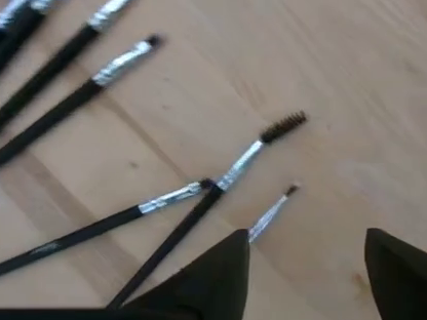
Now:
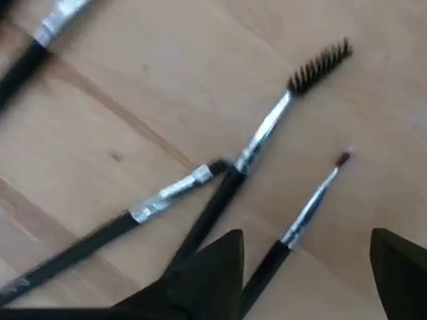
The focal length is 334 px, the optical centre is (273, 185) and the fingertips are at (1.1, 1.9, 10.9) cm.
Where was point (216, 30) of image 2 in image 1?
[216, 90]
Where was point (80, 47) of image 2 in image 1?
[122, 87]
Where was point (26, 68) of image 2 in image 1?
[83, 97]
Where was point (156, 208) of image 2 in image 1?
[157, 206]
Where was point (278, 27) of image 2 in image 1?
[259, 96]
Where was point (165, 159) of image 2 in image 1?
[167, 171]
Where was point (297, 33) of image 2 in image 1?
[272, 102]
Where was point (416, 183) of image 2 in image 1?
[339, 212]
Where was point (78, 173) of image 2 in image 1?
[104, 173]
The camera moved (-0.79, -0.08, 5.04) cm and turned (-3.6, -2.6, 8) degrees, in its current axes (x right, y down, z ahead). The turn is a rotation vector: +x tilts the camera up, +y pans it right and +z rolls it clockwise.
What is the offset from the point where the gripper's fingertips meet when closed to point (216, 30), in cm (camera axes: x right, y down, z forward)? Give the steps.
Same point in image 1: (216, 90)
Lens distortion: small
Corrected for the turn = (216, 90) rotated by (3.6, 2.6, -8) degrees = (216, 76)
Shift in y = 76 - 30 = 46 px
Pixels from centre = 76 - 185 = -109 px
Depth = (focal length * move down - pixels from centre * move ahead) / shift = (334 * (-0.08) - (-109) * 5.04) / 46 = (-26.72 - (-549.36)) / 46 = 522.64 / 46 = 11.4 cm
Right of the camera = (x - centre x) * depth / focal length = (216 - 273) * 11.4 / 334 = -1.9 cm
Down from the camera = (y - centre y) * depth / focal length = (30 - 185) * 11.4 / 334 = -5.3 cm
From the fingertips = (right, down, depth) - fingertips = (-1.9, -5.3, 11.4) - (1.1, 1.9, 10.9) = (-3.0, -7.2, 0.5) cm
Between the fingers? no
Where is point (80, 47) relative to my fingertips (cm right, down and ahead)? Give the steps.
Same point in image 1: (122, 87)
Lens distortion: small
Corrected for the turn = (122, 87) rotated by (3.6, 2.6, -8) degrees = (124, 87)
Shift in x = 124 - 80 = 44 px
Pixels from centre = 124 - 273 = -149 px
Depth = (focal length * move right - pixels from centre * move ahead) / shift = (334 * (-0.79) - (-149) * 5.04) / 44 = (-263.86 - (-750.96)) / 44 = 487.1 / 44 = 11.1 cm
Right of the camera = (x - centre x) * depth / focal length = (80 - 273) * 11.1 / 334 = -6.4 cm
Down from the camera = (y - centre y) * depth / focal length = (47 - 185) * 11.1 / 334 = -4.6 cm
From the fingertips = (right, down, depth) - fingertips = (-6.4, -4.6, 11.1) - (1.1, 1.9, 10.9) = (-7.5, -6.5, 0.2) cm
Between the fingers? no
